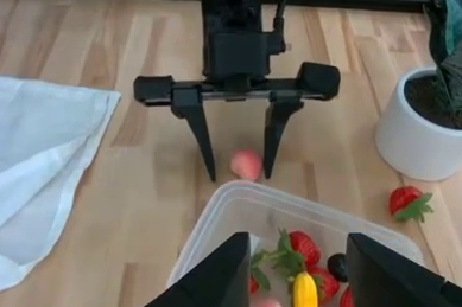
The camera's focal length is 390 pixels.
What advance is still needed to bring the fingertips level with the produce at pixel (409, 200)? Report lengths in cm. A rough figure will do.
about 24 cm

what's the side-to-side gap from the fingers to the white plant pot at pixel (424, 148)
Report lengths in cm. A rough figure will do.
14 cm right

right of the claw: the produce at pixel (409, 200)? Write 1 for yes and 0 for no.
1

Along the tool's pointing axis, how far past the tip is the white plant pot at pixel (424, 148)? Report lengths in cm. A rough figure will do.
about 27 cm

